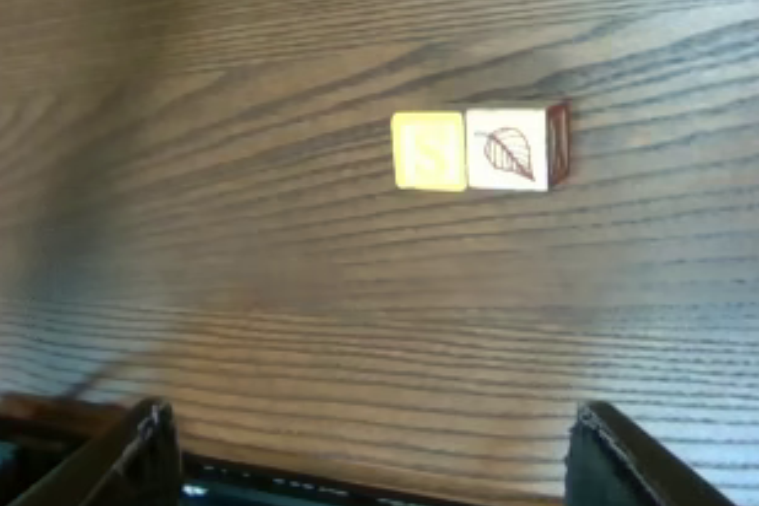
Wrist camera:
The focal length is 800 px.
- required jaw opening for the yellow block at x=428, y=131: 2.8 cm.
